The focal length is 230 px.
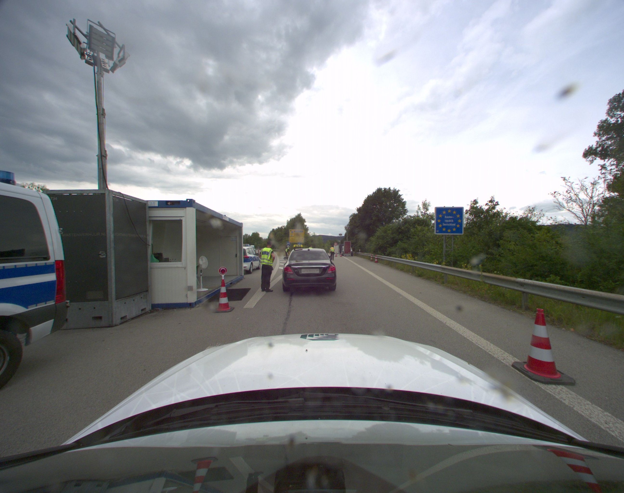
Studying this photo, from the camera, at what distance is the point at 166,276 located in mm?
6044

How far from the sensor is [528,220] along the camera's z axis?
11.3m

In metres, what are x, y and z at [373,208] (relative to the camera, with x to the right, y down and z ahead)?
(10.10, -6.40, 41.49)

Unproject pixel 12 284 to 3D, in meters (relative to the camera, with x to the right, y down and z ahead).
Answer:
(-3.44, 0.44, 2.64)

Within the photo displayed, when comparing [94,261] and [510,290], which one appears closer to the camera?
[94,261]

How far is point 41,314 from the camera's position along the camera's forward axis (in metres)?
2.90

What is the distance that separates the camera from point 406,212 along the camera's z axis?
41.3 meters

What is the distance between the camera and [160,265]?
6.04 metres

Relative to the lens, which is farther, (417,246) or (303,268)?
(417,246)

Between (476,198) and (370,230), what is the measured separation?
91.7 ft

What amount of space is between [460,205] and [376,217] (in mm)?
29128

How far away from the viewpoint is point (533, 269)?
760 centimetres

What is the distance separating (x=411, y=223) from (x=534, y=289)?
1947 cm

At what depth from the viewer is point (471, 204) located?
1370 centimetres

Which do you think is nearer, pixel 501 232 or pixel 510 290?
pixel 510 290

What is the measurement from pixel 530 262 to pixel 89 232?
12.1m

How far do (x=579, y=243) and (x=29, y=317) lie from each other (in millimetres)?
12794

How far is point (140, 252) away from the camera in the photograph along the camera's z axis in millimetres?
5651

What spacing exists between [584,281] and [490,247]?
732 centimetres

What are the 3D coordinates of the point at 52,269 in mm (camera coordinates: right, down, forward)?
(-3483, 322, 3080)

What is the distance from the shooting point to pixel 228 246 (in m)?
12.0

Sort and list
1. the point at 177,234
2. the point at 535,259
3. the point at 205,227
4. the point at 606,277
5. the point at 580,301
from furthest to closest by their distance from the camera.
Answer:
the point at 205,227 > the point at 177,234 > the point at 535,259 > the point at 606,277 > the point at 580,301

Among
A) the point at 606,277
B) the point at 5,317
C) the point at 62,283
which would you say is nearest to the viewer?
the point at 5,317
